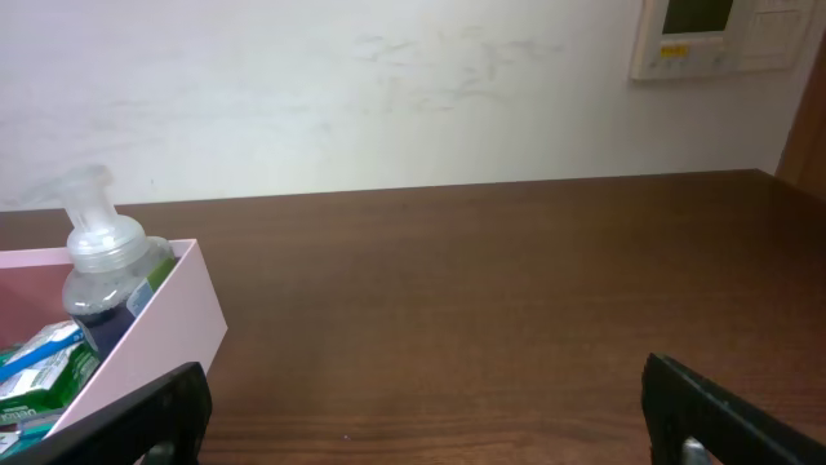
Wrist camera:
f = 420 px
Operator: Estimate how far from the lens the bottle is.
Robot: The camera depth at the bottle is 26.1 cm.
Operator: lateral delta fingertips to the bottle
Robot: The left-right offset of the bottle with respect to the end effector is 18.0 cm left.
